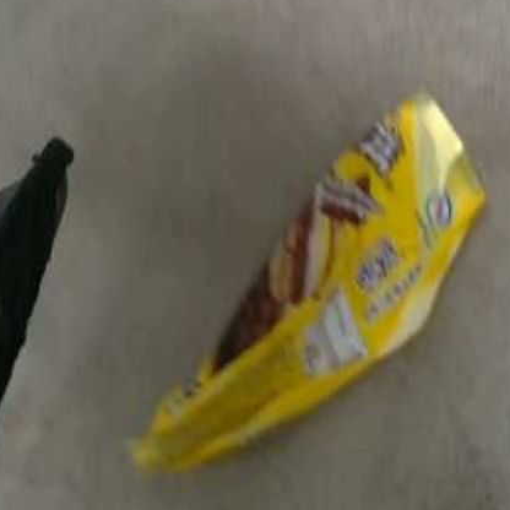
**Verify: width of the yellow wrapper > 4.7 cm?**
Yes

